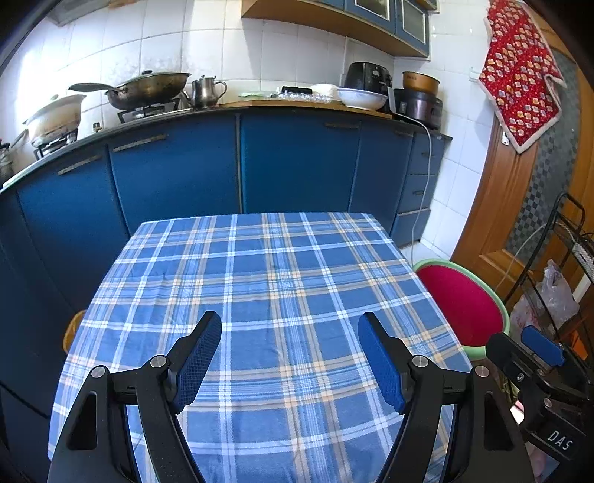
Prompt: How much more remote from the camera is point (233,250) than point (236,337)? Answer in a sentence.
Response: Behind point (236,337), at a greater camera distance, sits point (233,250), by 13.8 centimeters.

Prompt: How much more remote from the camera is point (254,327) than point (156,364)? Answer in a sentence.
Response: Behind point (156,364), at a greater camera distance, sits point (254,327), by 20.7 centimeters.

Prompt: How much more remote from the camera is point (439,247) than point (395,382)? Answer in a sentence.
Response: Behind point (395,382), at a greater camera distance, sits point (439,247), by 127.8 centimeters.

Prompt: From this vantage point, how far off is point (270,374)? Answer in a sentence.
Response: Relative to the camera, point (270,374) sits at a depth of 22.3 centimeters.

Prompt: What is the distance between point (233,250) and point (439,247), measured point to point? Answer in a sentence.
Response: The vector from point (233,250) to point (439,247) has a length of 146.5 centimeters.

